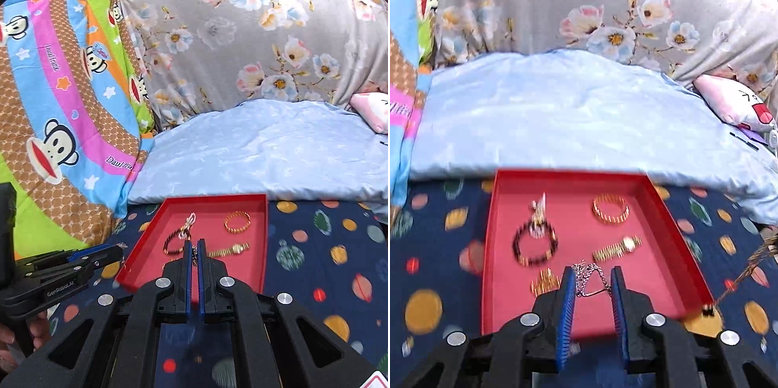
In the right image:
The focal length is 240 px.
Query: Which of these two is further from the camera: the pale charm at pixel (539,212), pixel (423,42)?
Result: pixel (423,42)
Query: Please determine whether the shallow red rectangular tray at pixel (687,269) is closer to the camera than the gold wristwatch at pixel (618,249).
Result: yes
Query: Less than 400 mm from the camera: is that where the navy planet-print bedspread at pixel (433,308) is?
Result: yes
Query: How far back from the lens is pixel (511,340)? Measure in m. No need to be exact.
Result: about 0.07 m
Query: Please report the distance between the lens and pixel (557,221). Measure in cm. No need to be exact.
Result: about 35 cm
